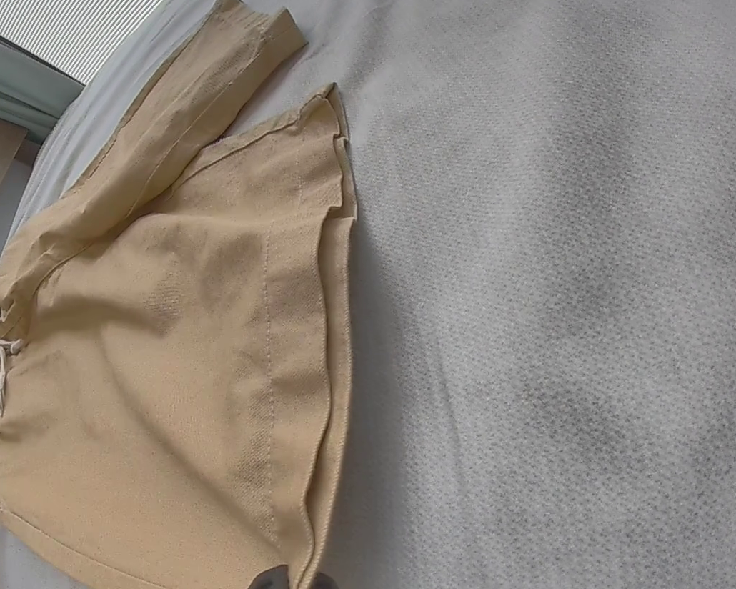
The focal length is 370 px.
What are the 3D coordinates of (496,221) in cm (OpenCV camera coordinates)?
(4.1, -2.4, 11.9)

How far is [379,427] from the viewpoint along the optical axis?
0.110 m

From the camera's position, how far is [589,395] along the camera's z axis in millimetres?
86

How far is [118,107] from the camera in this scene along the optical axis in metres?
0.448

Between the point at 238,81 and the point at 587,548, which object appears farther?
the point at 238,81

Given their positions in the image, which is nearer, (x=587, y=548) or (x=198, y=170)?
(x=587, y=548)

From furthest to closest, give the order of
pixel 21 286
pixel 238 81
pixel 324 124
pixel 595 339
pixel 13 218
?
pixel 13 218 → pixel 21 286 → pixel 238 81 → pixel 324 124 → pixel 595 339

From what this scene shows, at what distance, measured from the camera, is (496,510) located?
84 mm

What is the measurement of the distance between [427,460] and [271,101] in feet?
0.682

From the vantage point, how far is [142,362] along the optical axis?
155 mm

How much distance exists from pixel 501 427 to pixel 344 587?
68 millimetres

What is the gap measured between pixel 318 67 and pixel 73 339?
23.8 cm

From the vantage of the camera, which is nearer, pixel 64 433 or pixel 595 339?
pixel 595 339

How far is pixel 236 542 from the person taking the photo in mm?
106

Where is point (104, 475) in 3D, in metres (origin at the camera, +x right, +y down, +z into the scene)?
(-0.138, 0.092, 0.148)

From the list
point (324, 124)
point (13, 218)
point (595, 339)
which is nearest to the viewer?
point (595, 339)

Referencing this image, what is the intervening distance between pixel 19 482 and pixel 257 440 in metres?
0.259

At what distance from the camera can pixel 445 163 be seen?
136 mm

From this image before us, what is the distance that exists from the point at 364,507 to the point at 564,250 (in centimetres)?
9.5

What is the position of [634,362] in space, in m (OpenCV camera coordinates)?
(0.067, 0.014, 0.084)

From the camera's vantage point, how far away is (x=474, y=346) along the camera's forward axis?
0.106m

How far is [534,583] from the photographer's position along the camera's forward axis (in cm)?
7.2

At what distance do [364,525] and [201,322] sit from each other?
10.3cm
